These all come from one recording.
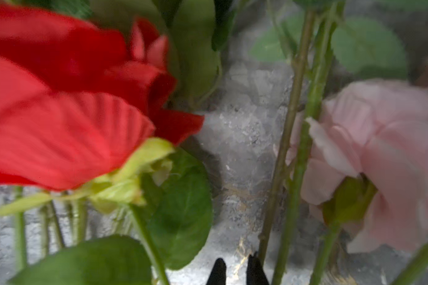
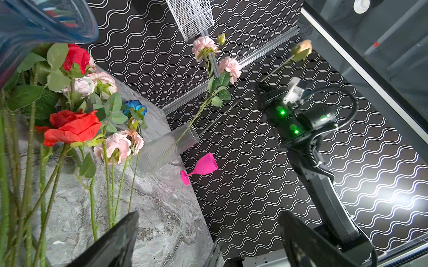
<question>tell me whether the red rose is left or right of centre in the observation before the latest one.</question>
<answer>left</answer>
